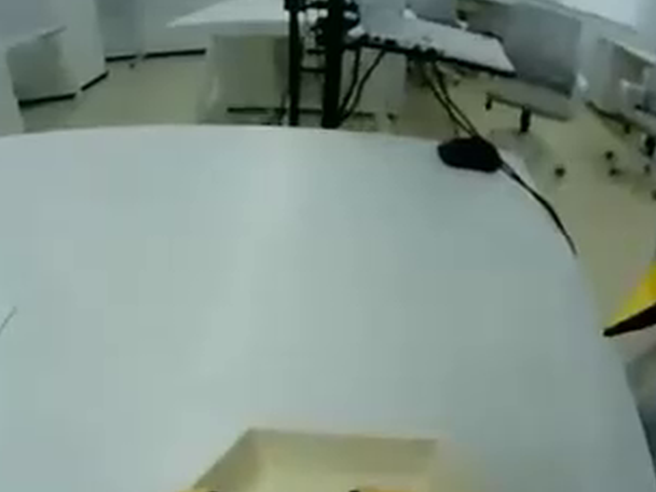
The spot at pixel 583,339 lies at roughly 368 millimetres from the camera.
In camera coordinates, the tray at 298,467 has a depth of 256 millimetres.
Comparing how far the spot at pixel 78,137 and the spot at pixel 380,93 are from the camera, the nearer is the spot at pixel 78,137.
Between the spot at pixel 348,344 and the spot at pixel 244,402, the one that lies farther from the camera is the spot at pixel 348,344.
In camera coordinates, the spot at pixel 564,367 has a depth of 340 millimetres.
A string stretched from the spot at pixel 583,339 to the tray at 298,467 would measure 283 millimetres.
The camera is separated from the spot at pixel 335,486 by 250 millimetres.
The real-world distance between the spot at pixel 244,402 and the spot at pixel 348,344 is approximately 95 millimetres.
